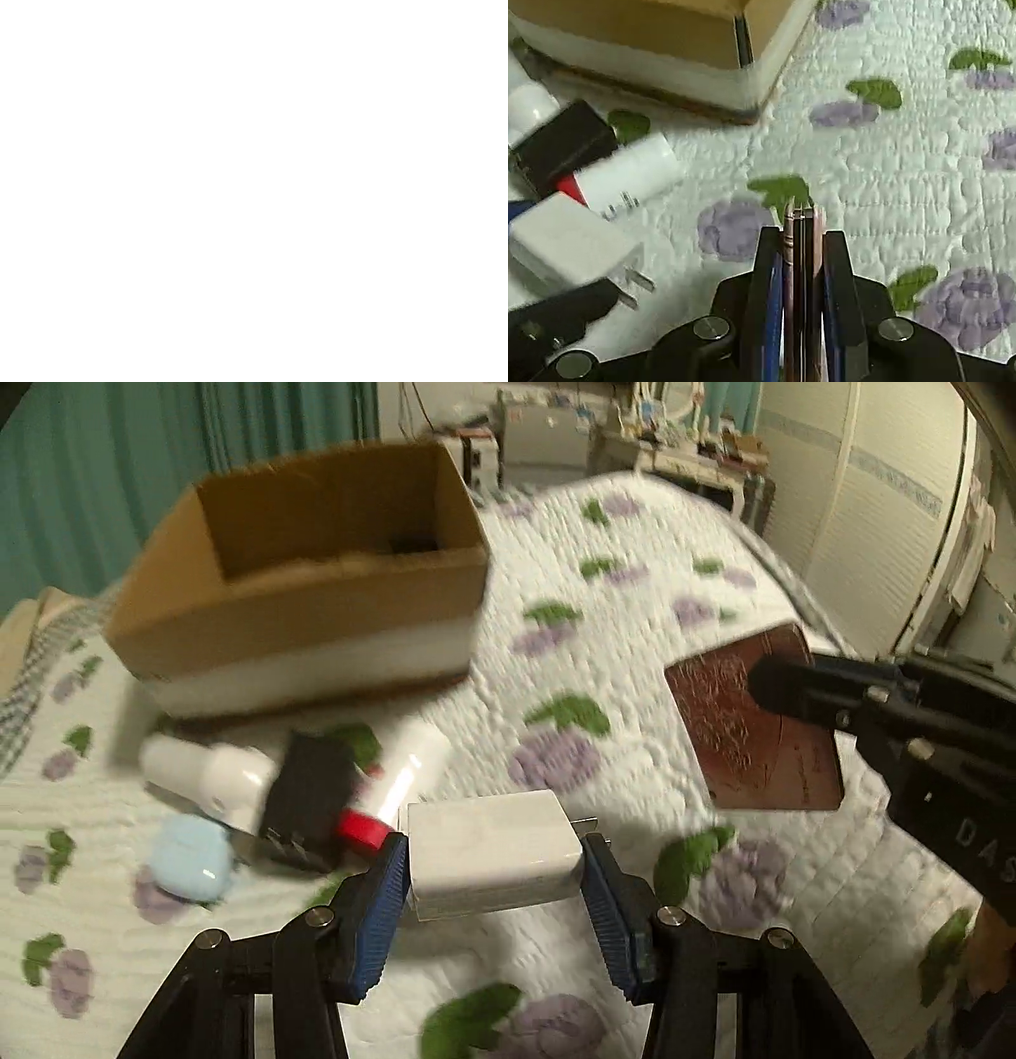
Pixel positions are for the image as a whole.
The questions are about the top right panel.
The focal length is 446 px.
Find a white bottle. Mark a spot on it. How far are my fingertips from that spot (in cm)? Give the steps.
Where the fingertips would meet: pixel (803, 249), depth ≈ 12.9 cm
White bottle: pixel (633, 173), depth ≈ 25.0 cm
Ahead = object depth − fingertip depth = 25.0 − 12.9 = 12.1 cm
Right of the fingertips ≈ -10.0 cm
Down from the fingertips ≈ -0.9 cm
Distance = √(ahead² + right² + down²) = √(12.1² + (-10.0)² + (-0.9)²) = 15.7 cm
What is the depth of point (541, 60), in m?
0.334
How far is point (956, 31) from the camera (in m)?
0.345
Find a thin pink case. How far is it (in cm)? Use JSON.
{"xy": [802, 292], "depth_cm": 9.9}
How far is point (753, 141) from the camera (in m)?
0.295
